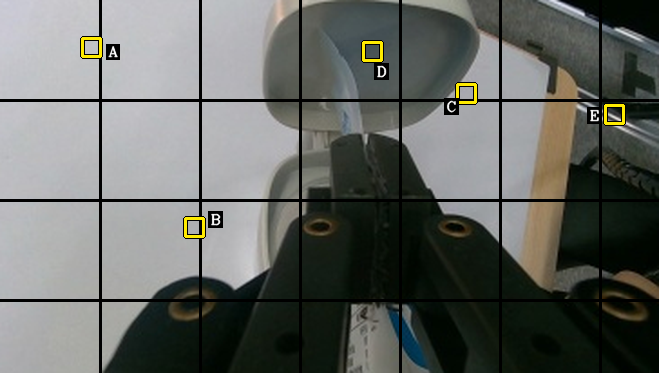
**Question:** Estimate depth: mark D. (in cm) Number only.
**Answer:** 13.7

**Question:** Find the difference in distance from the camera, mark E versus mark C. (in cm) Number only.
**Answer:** 83.7

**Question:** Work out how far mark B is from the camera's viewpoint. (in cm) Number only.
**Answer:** 25.8

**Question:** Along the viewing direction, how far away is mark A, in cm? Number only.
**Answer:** 28.5

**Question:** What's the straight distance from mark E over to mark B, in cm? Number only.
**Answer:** 135.6

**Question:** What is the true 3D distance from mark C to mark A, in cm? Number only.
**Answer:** 29.8

